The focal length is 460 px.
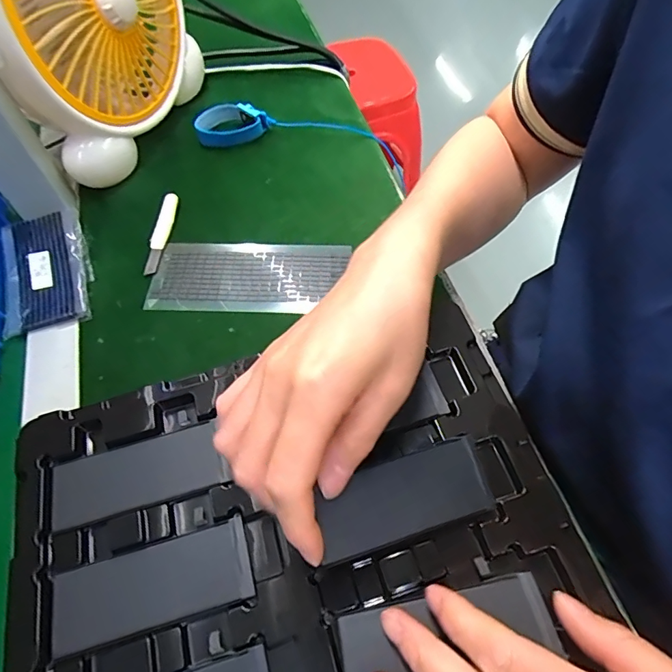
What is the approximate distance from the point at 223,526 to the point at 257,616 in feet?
0.146

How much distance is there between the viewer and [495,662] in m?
0.172

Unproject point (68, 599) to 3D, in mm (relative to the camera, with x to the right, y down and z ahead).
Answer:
(-131, 129, 226)

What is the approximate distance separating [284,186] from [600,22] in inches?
10.94

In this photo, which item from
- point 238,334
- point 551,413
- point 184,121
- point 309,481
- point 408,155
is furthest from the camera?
point 408,155

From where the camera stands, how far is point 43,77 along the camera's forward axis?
0.352m

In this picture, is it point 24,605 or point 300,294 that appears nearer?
point 24,605

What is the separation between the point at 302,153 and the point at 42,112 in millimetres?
228

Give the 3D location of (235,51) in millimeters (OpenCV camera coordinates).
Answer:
(-116, -331, 537)

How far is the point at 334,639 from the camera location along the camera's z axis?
0.213m

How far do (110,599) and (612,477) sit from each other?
0.866 ft

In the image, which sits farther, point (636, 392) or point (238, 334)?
point (238, 334)

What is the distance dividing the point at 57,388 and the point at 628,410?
0.369 metres

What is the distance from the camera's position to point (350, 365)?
0.649ft

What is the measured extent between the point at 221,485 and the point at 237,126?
39.9cm

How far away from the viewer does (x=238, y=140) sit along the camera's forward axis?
1.547 feet

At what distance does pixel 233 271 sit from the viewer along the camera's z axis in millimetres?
393

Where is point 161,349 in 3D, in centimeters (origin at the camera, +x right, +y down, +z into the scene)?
(-13.7, 1.0, 36.2)

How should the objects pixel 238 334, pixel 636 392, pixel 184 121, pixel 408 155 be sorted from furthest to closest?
pixel 408 155 → pixel 184 121 → pixel 238 334 → pixel 636 392

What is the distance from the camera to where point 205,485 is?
251 millimetres

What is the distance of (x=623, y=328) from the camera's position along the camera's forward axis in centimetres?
21.2

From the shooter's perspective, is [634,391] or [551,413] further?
[551,413]

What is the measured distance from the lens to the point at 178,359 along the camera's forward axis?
358 millimetres
